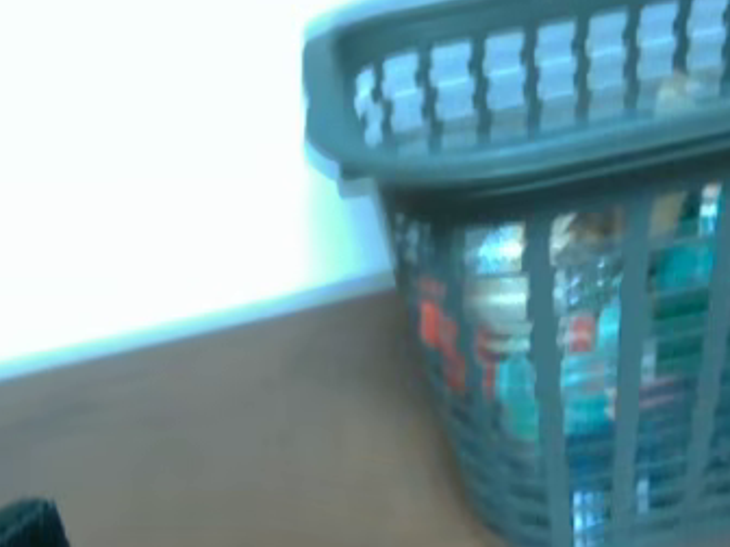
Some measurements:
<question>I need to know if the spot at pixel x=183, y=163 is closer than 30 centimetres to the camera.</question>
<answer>No</answer>
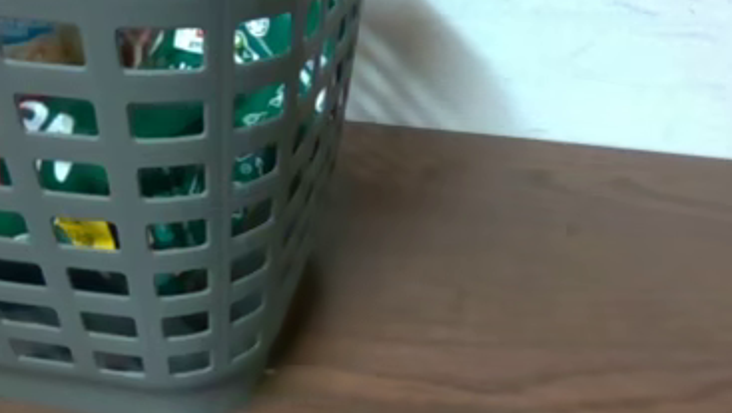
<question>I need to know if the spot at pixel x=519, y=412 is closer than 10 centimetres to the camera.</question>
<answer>No</answer>
